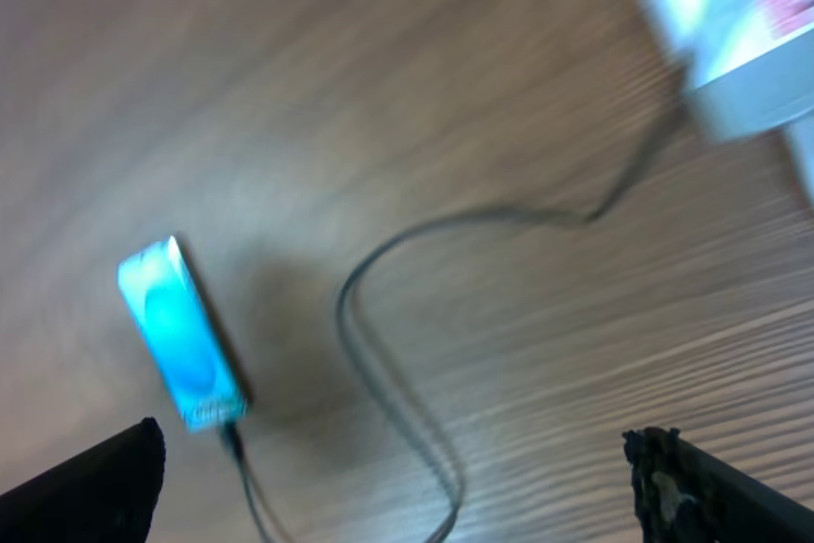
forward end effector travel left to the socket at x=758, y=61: 165 mm
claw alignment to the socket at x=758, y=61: right 160 mm; up 66 mm
